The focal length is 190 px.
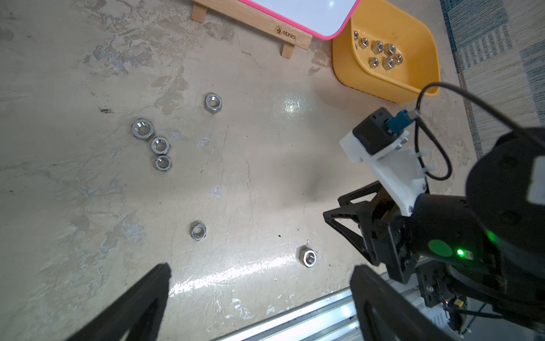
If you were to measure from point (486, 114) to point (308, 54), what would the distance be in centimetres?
60.5

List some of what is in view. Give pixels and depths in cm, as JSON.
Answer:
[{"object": "wooden stand", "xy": [264, 20], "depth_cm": 27.2}]

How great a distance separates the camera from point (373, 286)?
0.259ft

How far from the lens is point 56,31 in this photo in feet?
0.754

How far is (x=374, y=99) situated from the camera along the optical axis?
417 millimetres

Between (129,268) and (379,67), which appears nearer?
(129,268)

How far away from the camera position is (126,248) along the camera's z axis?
0.223 metres

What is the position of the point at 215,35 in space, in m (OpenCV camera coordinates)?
(-0.077, -0.193, 0.304)

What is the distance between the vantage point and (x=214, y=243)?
25.8 cm

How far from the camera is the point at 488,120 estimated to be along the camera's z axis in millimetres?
557

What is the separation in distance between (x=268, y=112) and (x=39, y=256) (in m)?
0.318

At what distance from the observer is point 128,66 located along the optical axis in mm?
253

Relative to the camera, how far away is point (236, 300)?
258mm

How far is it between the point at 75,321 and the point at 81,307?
1.3cm

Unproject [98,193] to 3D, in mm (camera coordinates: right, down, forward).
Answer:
(-192, 31, 222)

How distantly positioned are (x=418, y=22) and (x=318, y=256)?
1.611ft

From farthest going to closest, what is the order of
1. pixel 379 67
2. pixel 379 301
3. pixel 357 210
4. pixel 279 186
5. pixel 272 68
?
pixel 379 67, pixel 272 68, pixel 279 186, pixel 357 210, pixel 379 301

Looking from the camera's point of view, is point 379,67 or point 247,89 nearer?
point 247,89
